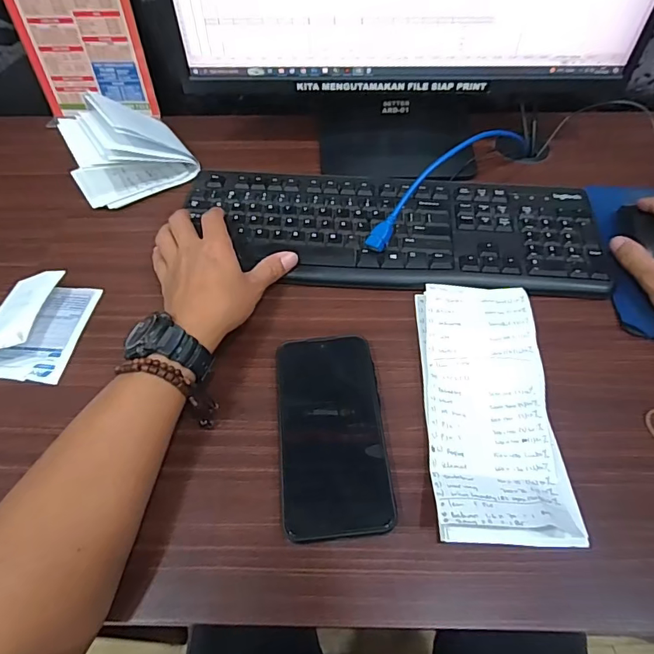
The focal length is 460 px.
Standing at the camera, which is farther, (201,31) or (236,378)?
(201,31)

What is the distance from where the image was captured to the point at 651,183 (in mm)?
530

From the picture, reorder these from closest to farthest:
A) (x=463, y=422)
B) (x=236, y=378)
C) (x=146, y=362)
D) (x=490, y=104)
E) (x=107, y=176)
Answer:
(x=146, y=362) → (x=463, y=422) → (x=236, y=378) → (x=107, y=176) → (x=490, y=104)

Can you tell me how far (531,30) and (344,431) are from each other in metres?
0.455

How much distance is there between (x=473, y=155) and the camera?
568 mm

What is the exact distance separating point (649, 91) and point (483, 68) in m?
0.308

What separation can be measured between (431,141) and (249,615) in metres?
0.575

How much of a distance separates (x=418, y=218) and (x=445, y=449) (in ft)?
0.813

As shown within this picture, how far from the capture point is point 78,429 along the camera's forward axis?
300 millimetres

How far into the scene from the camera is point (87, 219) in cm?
52.0

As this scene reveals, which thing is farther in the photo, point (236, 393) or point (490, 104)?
point (490, 104)

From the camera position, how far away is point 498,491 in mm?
320

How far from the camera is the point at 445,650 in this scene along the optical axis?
0.474 meters

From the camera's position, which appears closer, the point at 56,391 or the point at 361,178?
the point at 56,391

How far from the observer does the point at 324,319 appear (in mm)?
438

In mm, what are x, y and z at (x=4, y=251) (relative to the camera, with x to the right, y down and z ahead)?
(-349, -81, 496)

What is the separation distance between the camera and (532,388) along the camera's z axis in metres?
0.371

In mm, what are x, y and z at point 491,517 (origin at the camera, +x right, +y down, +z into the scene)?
(107, 123, 297)

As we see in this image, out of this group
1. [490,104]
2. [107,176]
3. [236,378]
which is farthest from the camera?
[490,104]

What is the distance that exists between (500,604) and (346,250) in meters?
0.318

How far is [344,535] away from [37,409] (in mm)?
273

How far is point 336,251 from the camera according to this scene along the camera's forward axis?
0.459 m

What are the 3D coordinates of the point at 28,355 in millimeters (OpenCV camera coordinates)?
(-268, 26, 411)
